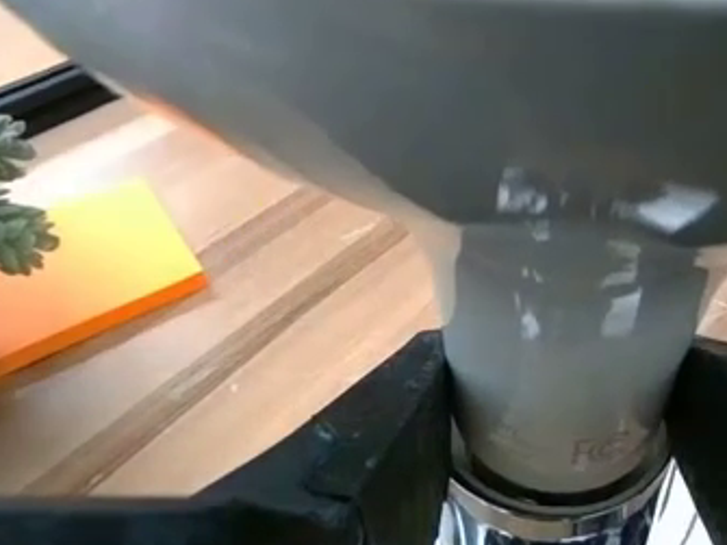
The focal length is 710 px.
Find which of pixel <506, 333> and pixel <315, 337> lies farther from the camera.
pixel <315, 337>
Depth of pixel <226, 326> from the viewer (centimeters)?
24.1 centimetres
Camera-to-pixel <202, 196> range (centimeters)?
30.2 centimetres
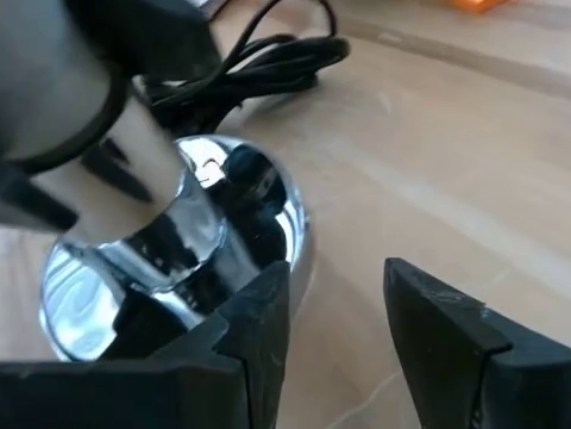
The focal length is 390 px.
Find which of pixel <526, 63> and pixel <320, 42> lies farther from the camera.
pixel <320, 42>
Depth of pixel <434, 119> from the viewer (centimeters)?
16.4 centimetres
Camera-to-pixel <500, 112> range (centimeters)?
15.3 centimetres
